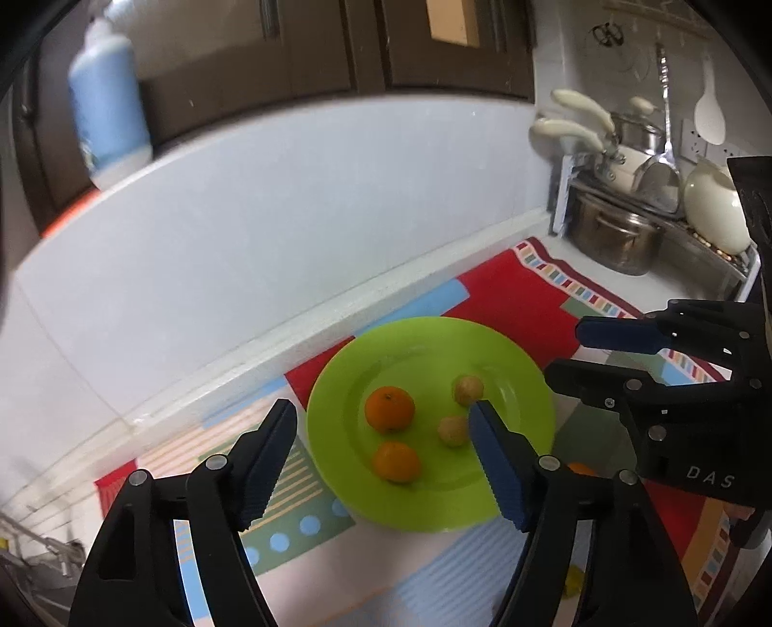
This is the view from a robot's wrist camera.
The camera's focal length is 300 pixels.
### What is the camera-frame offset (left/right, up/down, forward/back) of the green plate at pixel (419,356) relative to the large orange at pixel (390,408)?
Right by 3 cm, up by 3 cm, forward by 7 cm

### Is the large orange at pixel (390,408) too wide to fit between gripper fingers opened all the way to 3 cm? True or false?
True

